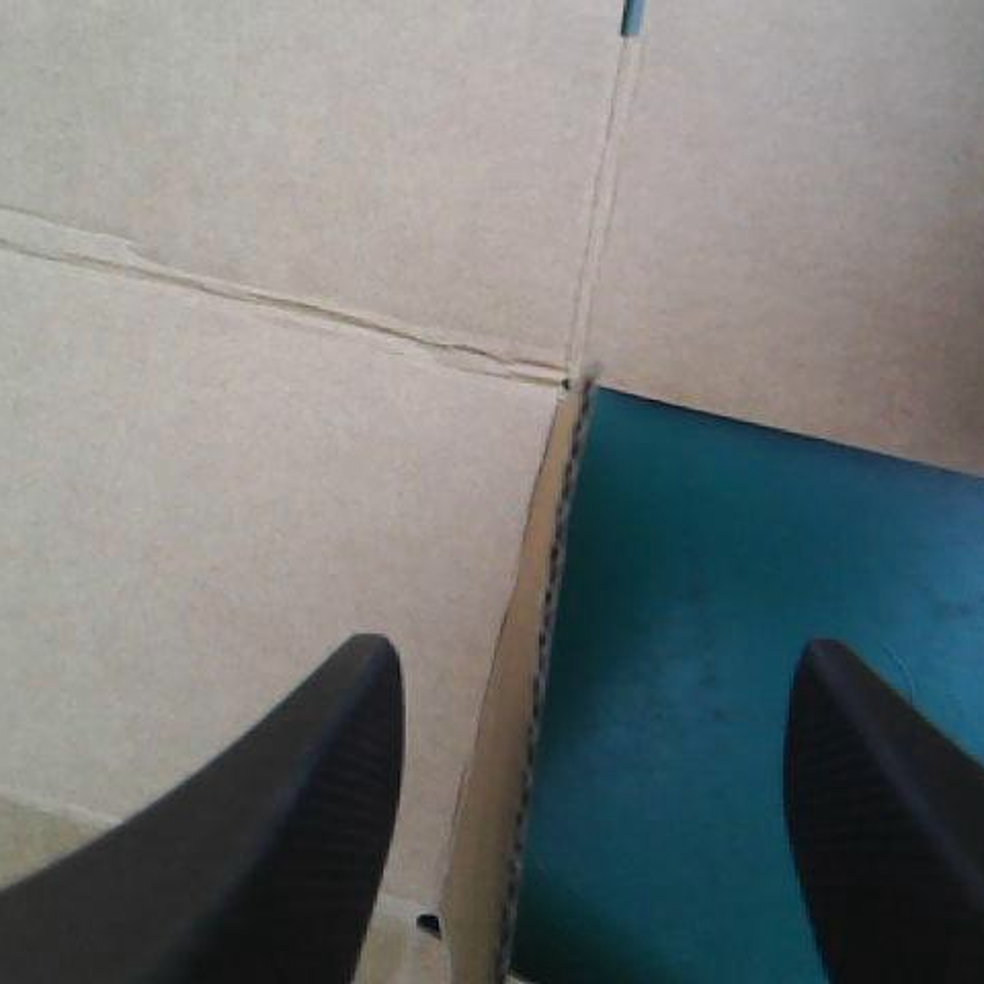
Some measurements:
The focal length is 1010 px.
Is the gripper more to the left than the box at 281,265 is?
No.
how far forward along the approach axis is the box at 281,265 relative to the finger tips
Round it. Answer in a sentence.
The along-axis distance from the fingertips to the box at 281,265 works out to 0.09 meters.
